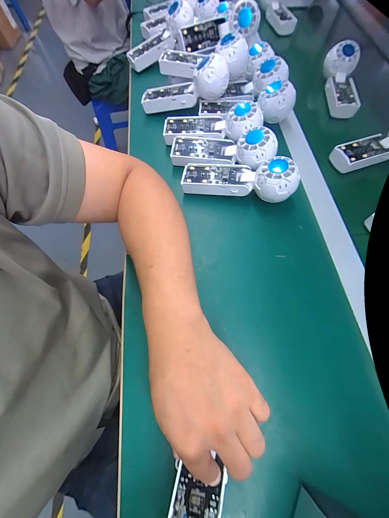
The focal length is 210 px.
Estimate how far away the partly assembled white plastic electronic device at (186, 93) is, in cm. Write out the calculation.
Endpoints: (144, 112), (228, 65)
Physical size ≈ 18.2 cm
Size in the image = sqrt((228 - 144)^2 + (112 - 65)^2) = 96 px
Distance from the camera = focal length * physical size / size in the image = 210 * 18.2 / 96 = 39.8 cm
